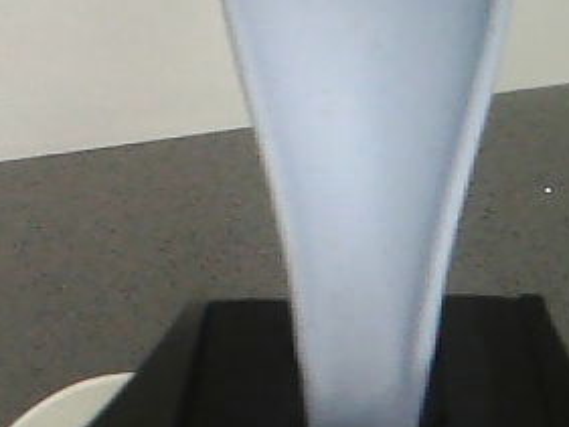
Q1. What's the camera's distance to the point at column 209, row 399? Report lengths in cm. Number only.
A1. 9.4

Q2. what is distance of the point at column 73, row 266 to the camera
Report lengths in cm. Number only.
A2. 61.4

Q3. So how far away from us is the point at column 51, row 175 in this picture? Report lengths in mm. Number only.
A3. 685

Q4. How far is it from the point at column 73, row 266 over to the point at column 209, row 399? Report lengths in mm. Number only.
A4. 533

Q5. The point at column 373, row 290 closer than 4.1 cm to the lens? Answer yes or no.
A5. No

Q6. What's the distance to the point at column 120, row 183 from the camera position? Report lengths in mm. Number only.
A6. 674

